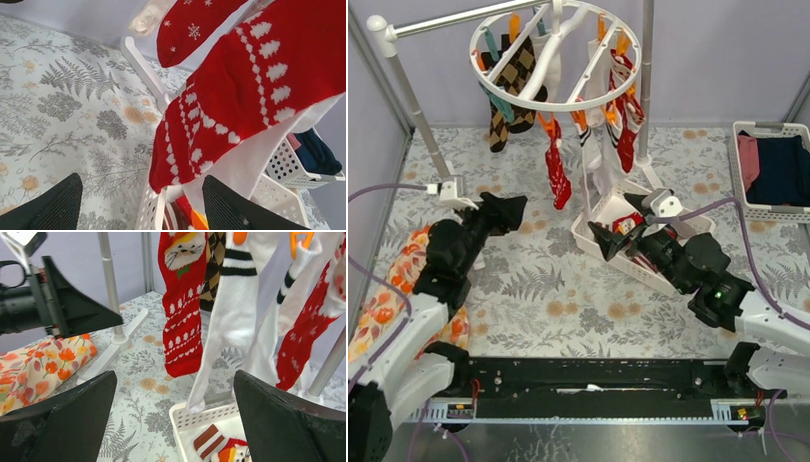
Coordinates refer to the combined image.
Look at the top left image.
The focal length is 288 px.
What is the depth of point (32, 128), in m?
0.396
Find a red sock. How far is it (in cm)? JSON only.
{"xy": [250, 95], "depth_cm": 19.4}
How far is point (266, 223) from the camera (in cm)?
8.6
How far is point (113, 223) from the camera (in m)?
0.384
